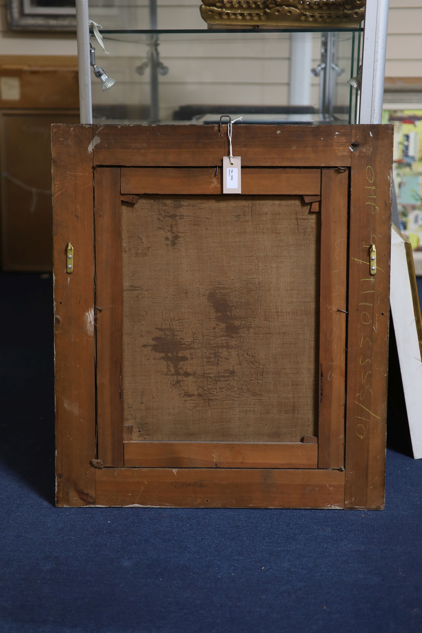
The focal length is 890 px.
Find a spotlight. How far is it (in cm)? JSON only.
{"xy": [100, 71], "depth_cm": 218.5}
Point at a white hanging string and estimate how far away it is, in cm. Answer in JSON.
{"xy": [230, 137], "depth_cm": 202.8}
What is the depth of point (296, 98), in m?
2.587
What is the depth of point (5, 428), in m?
2.651
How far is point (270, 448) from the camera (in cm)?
211.8
